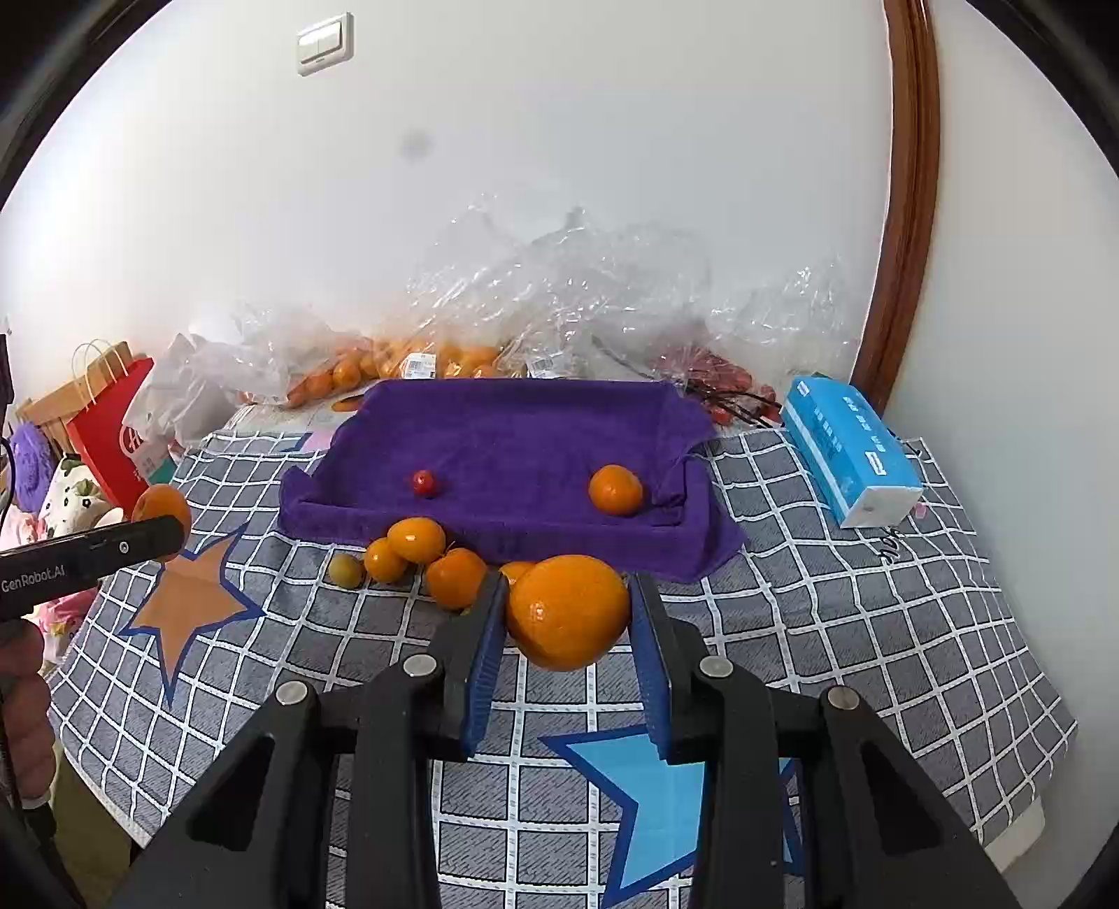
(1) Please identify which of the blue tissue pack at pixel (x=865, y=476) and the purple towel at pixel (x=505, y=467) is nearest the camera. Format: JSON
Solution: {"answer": "blue tissue pack"}
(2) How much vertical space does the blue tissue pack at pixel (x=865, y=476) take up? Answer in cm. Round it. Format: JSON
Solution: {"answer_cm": 7}
